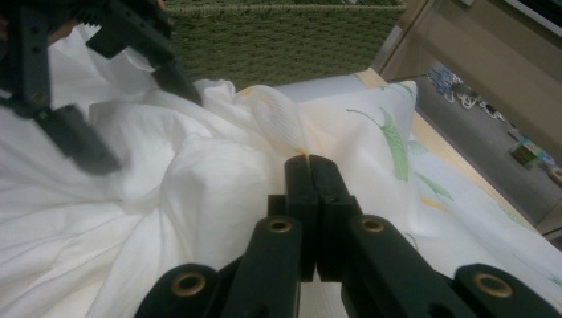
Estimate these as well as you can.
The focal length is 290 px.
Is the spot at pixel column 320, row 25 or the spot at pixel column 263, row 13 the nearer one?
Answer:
the spot at pixel column 263, row 13
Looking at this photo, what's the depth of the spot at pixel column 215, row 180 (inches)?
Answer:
around 6.3 inches
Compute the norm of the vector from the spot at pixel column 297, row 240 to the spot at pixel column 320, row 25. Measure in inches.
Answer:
around 14.1 inches
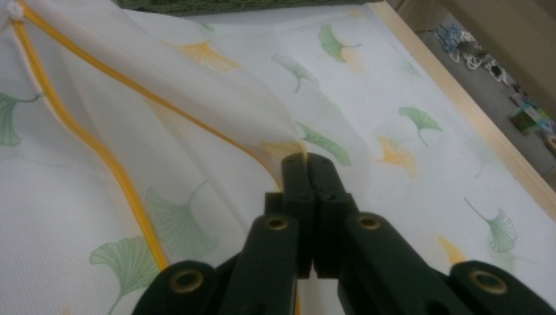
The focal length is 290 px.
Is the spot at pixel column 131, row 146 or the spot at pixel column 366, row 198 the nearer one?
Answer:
the spot at pixel column 131, row 146
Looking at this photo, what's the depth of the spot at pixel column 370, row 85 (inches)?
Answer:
around 12.7 inches
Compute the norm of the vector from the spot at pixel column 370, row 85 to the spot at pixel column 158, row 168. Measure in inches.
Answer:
around 9.6 inches
